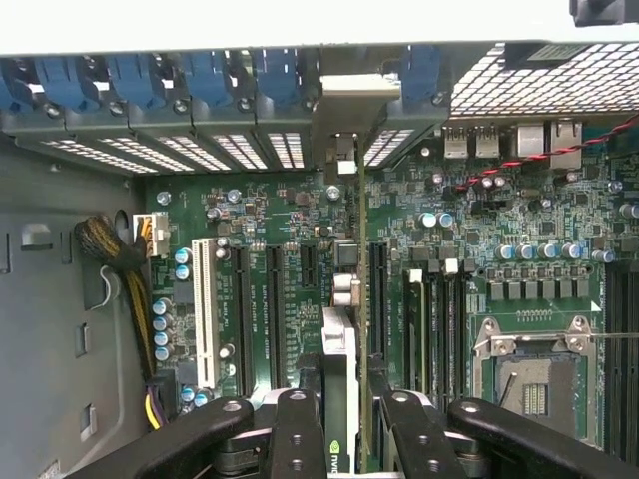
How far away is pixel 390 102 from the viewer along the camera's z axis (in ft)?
0.400

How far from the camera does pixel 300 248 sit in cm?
23.2

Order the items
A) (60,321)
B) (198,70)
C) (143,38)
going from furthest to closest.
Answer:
(60,321) > (198,70) > (143,38)

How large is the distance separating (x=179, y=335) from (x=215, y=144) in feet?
0.432

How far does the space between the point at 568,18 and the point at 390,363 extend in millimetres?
194

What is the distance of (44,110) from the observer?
122 mm

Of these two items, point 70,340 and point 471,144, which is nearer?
point 70,340

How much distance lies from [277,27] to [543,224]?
213mm

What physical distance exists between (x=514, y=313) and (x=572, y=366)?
4.8 centimetres

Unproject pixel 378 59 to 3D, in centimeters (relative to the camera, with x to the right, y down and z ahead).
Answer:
(1.7, -5.3, 11.2)

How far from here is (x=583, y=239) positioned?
0.236m

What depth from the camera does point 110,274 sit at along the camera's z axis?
190mm

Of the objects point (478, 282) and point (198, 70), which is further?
point (478, 282)

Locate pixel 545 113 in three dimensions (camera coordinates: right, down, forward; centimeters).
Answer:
(11.5, -6.6, 19.7)

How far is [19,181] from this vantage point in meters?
0.140

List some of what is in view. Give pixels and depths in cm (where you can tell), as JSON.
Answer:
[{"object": "gpu", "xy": [342, 335]}, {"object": "green motherboard", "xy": [284, 215], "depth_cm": 23.4}]

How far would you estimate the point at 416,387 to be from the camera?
23.5 centimetres

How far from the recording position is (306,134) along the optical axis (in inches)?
5.58
